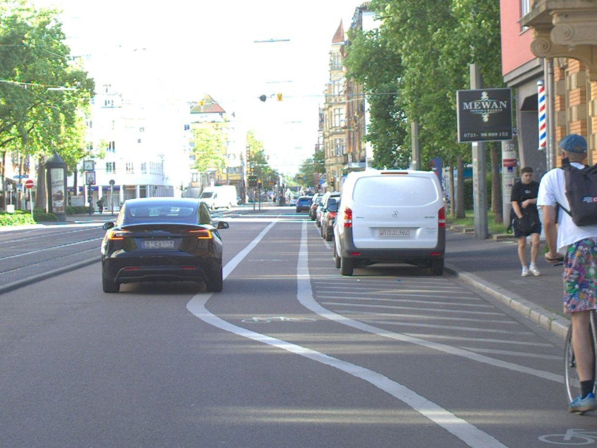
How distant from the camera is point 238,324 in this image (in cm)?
1997

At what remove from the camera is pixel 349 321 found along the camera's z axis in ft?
66.9

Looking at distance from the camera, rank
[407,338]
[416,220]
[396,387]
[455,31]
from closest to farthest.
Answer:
[396,387] → [407,338] → [416,220] → [455,31]

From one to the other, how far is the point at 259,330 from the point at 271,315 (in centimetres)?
196

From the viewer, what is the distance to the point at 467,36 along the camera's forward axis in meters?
49.8

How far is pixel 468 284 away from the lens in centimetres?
2854

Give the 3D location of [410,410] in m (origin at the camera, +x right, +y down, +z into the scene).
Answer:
(0.82, 1.36, 12.30)

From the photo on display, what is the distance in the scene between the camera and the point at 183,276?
2427cm

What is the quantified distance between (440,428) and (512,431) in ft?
1.62

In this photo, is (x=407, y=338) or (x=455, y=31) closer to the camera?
(x=407, y=338)

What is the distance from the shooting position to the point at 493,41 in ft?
153

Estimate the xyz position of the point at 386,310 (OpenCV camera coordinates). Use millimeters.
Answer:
(1175, 1141, 22366)

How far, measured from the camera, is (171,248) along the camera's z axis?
24.4 meters

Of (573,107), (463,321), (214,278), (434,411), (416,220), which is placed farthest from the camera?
(573,107)

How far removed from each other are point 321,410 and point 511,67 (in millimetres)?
35047

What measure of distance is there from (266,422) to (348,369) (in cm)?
360

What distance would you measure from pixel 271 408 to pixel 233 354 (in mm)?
4053

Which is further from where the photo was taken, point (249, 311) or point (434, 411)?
point (249, 311)

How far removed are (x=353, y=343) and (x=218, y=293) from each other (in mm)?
8968

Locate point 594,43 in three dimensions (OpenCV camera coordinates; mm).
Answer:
(4826, -2918, 27298)

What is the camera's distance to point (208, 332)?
18.9 metres

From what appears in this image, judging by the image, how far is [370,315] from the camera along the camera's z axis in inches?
834

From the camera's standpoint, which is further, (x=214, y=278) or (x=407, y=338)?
(x=214, y=278)
